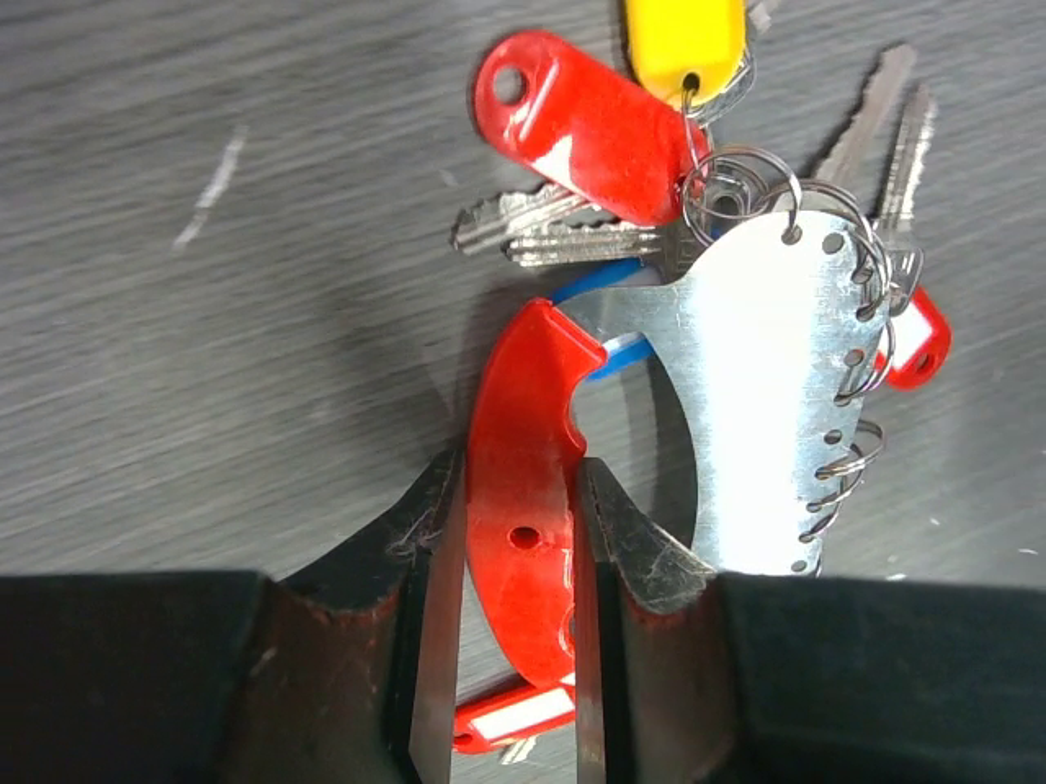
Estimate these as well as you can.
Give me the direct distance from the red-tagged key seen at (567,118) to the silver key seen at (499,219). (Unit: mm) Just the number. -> 22
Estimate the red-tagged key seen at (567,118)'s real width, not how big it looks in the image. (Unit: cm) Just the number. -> 2.1
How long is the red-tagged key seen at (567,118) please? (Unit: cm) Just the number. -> 4.2
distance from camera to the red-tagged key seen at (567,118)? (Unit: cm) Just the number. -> 11.4
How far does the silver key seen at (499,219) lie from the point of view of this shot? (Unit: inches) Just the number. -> 4.9
